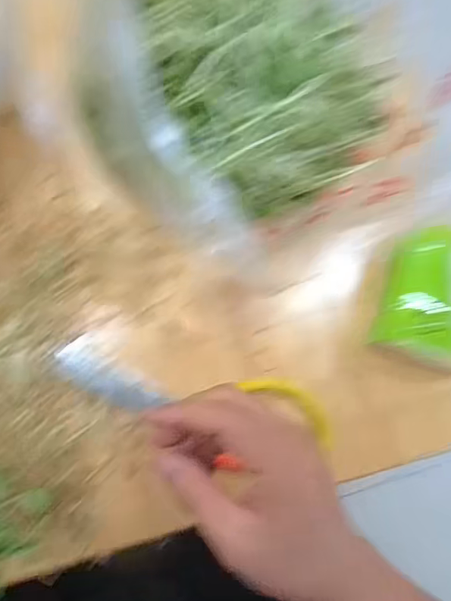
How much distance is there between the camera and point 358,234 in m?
0.400

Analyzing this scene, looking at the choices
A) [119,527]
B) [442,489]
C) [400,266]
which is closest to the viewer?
[119,527]

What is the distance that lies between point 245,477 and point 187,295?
188mm

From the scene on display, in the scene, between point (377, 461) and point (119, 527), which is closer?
point (119, 527)

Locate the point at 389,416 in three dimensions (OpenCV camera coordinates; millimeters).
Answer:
(137, 99, 421)

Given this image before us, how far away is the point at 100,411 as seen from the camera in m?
0.358

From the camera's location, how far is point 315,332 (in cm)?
40.5

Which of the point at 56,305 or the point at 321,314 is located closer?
the point at 56,305

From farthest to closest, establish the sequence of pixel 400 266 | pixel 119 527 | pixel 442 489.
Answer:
1. pixel 442 489
2. pixel 400 266
3. pixel 119 527

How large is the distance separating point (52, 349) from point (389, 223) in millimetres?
275

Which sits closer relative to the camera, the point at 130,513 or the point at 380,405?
the point at 130,513

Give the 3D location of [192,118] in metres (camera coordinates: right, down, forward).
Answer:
(-0.025, -0.126, 0.354)

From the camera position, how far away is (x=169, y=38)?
0.345 meters

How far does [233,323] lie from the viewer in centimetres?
40.0

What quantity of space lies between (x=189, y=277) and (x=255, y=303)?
0.058m

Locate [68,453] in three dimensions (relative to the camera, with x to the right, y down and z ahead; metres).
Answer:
(-0.118, 0.115, 0.342)

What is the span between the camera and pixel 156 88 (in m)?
0.350

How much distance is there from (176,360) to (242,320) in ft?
0.212

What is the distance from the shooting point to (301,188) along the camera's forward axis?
0.389 m

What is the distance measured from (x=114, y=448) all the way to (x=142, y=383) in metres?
0.055

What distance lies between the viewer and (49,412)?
34.5 cm

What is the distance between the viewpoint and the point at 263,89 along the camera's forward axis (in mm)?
349

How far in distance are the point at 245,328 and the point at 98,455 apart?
0.156 meters
